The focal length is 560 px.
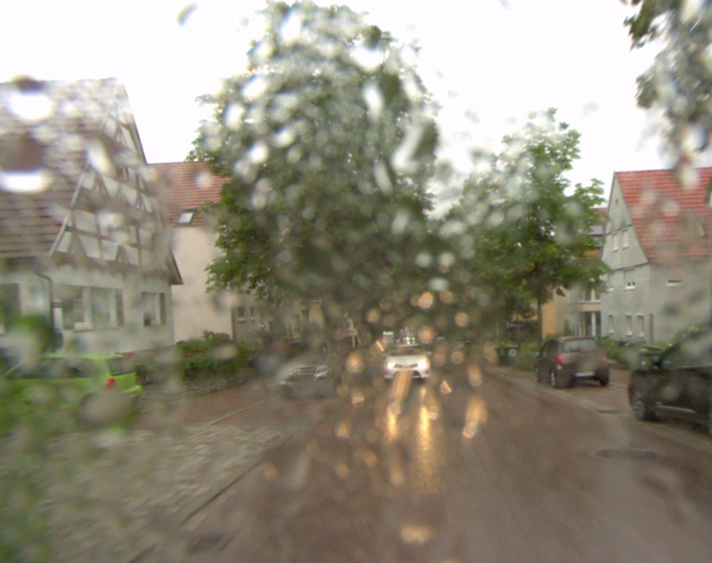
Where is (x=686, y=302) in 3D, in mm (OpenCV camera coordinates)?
(17501, 1111, 27765)

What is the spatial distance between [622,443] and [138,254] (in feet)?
61.5

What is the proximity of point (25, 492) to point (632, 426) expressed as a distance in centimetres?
907

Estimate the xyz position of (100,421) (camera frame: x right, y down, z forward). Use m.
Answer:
(-5.52, 3.12, 12.60)

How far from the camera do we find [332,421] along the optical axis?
12.0 metres

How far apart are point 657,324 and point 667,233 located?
496 cm

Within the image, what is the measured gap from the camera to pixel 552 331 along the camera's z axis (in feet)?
172

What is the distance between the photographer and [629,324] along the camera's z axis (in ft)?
102

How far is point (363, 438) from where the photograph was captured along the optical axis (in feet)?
31.6

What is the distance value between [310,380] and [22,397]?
6680mm

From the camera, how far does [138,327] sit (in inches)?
849

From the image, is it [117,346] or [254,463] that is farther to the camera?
[117,346]

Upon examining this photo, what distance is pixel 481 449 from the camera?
805cm

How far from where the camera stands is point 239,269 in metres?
22.7

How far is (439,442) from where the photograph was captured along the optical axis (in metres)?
8.81

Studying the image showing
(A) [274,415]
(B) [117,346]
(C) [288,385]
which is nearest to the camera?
(A) [274,415]

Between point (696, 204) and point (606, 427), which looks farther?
point (696, 204)

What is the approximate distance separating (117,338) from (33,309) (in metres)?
4.04

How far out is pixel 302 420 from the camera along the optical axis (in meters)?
12.2

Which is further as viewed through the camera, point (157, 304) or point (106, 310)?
point (157, 304)

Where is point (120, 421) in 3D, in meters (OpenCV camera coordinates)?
(-5.35, 3.27, 13.17)

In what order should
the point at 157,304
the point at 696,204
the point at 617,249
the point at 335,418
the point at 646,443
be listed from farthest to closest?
the point at 617,249
the point at 696,204
the point at 157,304
the point at 335,418
the point at 646,443

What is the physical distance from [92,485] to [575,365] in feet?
41.9
